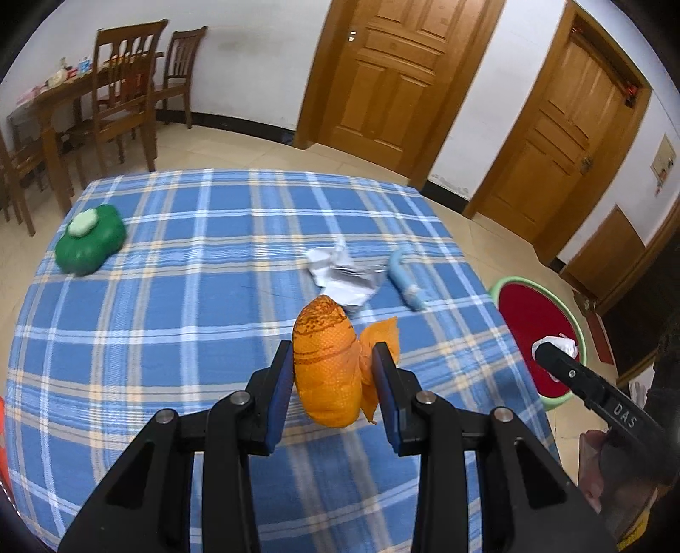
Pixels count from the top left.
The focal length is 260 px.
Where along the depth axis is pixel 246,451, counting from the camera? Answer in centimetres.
Its depth is about 6.2 centimeters.
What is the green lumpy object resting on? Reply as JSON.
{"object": "green lumpy object", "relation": "on", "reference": "tablecloth"}
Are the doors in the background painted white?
No, they're brown wood.
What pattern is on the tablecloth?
It has a plaid pattern of blue, white and beige.
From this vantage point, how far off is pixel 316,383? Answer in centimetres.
9.8 centimeters or so.
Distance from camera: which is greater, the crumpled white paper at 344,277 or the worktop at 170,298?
Looks like the crumpled white paper.
